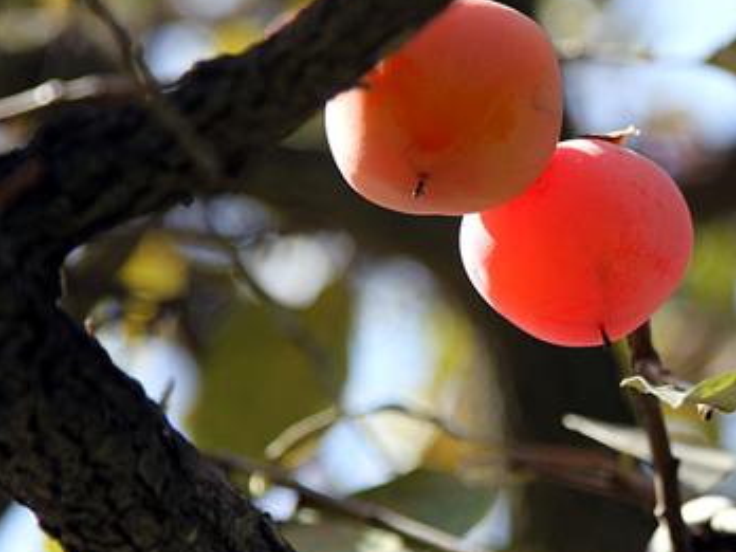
Query: What depth would a depth sensor at the camera report for the persimmon at <451, 113>?
A: 36.5 cm B: 61.9 cm C: 21.6 cm
Result: B: 61.9 cm
Query: Hey, how wide's the persimmon at <451, 113>?
A: 5.8 cm B: 12.8 cm
Result: A: 5.8 cm
Query: Tell me the distance from the viewpoint to the thin twig at <675, 525>.
A: 44.9 cm B: 74.1 cm
Result: B: 74.1 cm
Query: Estimate the distance that separates the persimmon at <451, 113> and the thin twig at <675, 525>.
A: 32.0 cm B: 17.3 cm
Result: B: 17.3 cm
